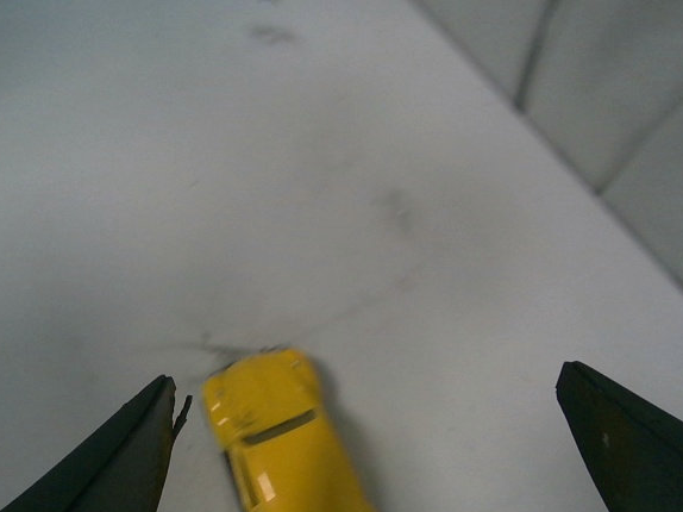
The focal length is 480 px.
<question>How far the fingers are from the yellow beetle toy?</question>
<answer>Approximately 7.9 cm.</answer>
